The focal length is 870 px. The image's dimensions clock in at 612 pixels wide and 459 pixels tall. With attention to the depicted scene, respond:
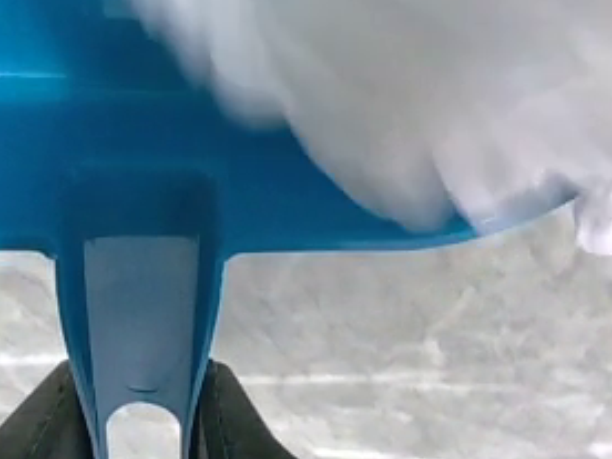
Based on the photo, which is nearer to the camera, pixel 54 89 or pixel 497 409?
pixel 54 89

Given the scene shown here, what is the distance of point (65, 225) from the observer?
0.10m

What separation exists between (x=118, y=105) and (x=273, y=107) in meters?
0.02

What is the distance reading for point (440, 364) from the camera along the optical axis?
21.1cm

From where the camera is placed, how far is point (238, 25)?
0.348 ft

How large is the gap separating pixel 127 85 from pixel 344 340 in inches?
3.75

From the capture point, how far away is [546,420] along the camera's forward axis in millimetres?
245

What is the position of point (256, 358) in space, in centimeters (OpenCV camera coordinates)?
(-1.1, 2.9, 19.7)

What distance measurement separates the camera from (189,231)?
10.6 cm

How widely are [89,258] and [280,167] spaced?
27mm

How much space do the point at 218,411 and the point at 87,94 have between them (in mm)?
46

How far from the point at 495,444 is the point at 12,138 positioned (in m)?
0.19

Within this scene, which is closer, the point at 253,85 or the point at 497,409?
the point at 253,85

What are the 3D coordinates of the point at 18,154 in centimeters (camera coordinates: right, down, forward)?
(-3.7, -1.0, 10.8)

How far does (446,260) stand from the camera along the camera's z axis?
175mm

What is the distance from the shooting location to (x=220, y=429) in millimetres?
108

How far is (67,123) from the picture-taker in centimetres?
11.3

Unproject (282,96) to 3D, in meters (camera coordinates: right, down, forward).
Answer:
(-0.003, -0.017, 0.111)

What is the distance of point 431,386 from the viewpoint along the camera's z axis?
220 millimetres
